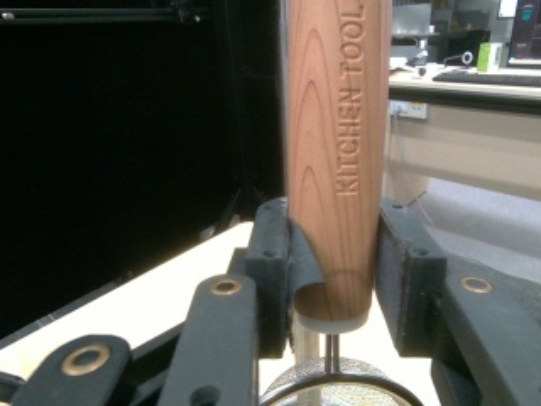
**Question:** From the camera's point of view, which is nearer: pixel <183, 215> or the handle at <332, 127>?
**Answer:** That would be the handle at <332, 127>.

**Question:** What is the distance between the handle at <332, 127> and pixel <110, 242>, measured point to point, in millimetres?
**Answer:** It comes to 1186 mm.

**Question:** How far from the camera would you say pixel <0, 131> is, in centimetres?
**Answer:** Looks like 88.7 cm.

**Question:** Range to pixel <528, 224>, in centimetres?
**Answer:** Its depth is about 153.9 cm.

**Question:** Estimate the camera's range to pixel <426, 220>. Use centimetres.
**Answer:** Its depth is about 162.0 cm.

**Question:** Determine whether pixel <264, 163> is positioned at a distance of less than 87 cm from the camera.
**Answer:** No

